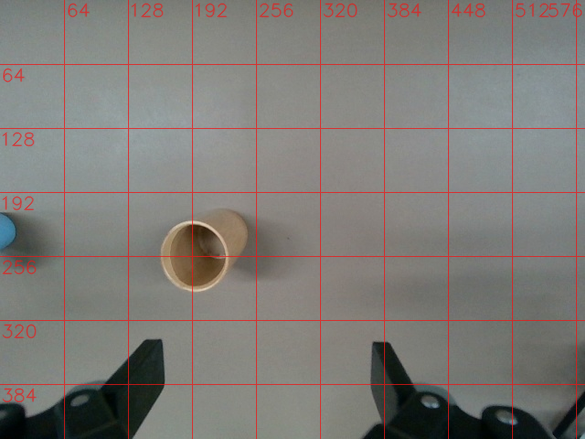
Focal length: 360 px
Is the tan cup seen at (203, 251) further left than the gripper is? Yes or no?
Yes
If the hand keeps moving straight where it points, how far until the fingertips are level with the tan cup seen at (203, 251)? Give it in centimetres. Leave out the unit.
34.1
